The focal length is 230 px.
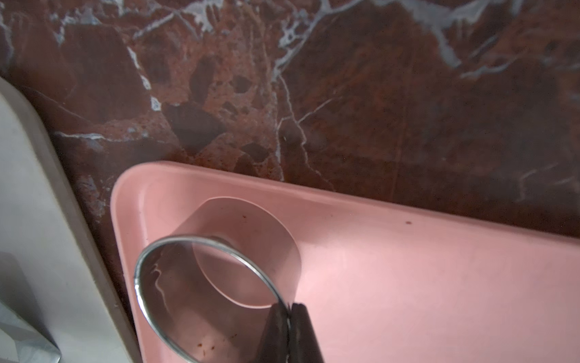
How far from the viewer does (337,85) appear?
0.091 m

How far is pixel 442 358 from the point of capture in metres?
0.121

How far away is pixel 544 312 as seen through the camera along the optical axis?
0.100 meters

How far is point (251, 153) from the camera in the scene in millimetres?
108

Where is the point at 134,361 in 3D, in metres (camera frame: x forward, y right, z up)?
(0.171, -0.117, -0.126)

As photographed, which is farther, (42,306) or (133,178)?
(42,306)

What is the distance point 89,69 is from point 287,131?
0.102 m

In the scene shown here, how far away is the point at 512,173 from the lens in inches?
3.47

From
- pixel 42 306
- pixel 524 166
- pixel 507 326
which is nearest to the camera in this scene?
pixel 524 166

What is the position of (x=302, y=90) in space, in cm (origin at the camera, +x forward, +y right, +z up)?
(9.4, 0.5, 3.5)

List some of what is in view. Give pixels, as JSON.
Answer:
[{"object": "shiny metal ring cutter", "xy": [243, 223]}]

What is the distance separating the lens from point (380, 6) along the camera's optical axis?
7.9cm

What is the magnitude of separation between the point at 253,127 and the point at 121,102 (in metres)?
0.070

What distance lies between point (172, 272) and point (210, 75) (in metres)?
0.089

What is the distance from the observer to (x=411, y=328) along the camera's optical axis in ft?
0.389

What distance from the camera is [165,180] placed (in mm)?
118

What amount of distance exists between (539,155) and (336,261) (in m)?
0.087

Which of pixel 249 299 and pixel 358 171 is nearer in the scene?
pixel 358 171
